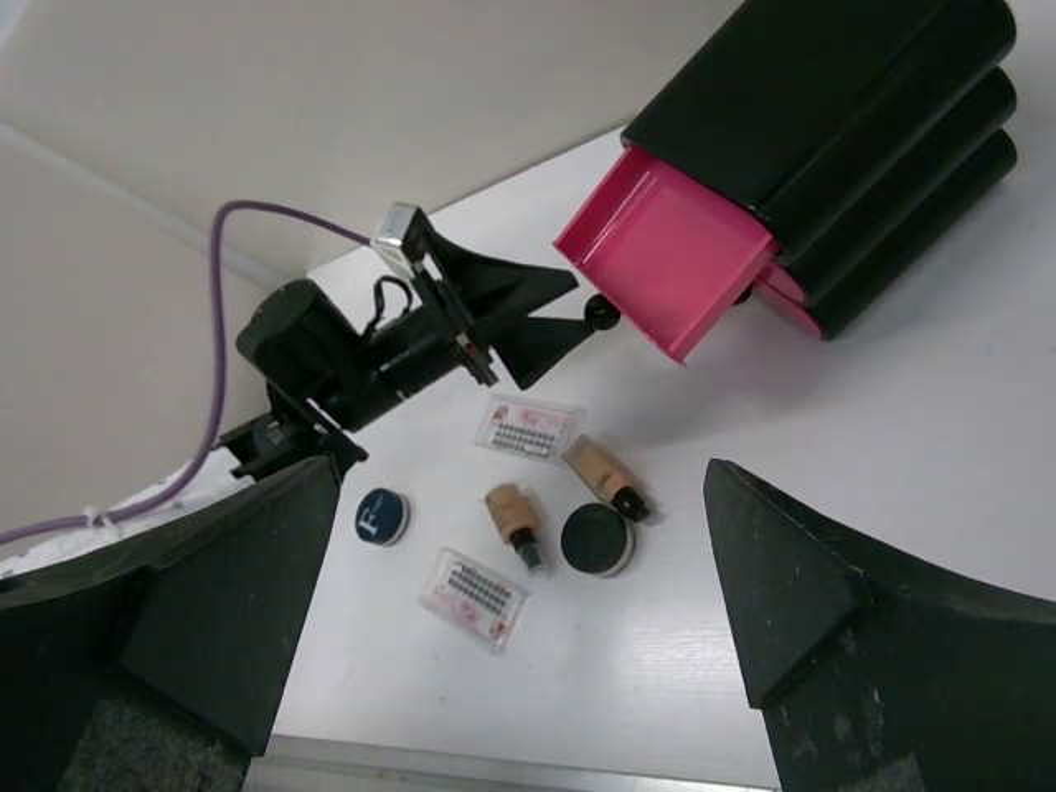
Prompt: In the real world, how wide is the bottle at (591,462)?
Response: About 1.5 in

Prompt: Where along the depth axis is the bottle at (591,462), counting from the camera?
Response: About 23.3 in

